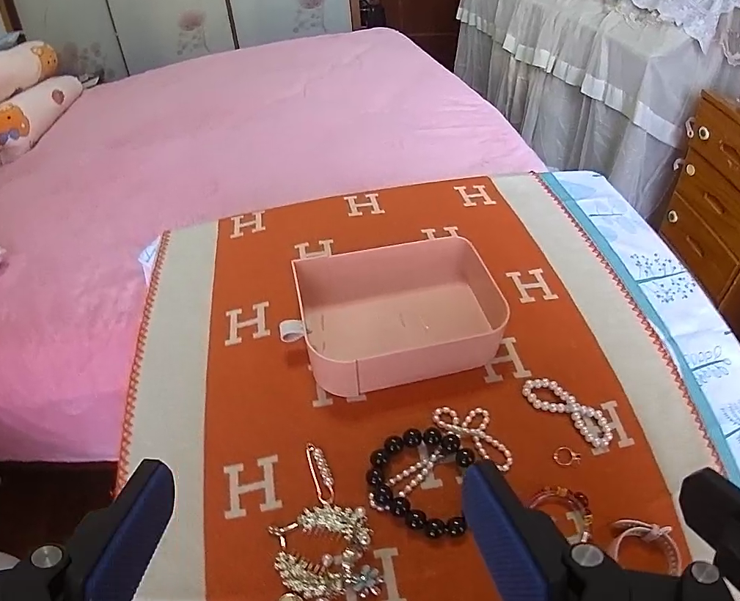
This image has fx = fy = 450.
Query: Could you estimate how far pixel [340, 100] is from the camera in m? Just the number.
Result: 1.29
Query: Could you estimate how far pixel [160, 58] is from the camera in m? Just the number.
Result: 2.24
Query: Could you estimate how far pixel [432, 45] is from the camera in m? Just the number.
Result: 3.06
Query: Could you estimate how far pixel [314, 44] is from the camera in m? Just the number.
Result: 1.96
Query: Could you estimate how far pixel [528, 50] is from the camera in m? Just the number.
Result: 1.57
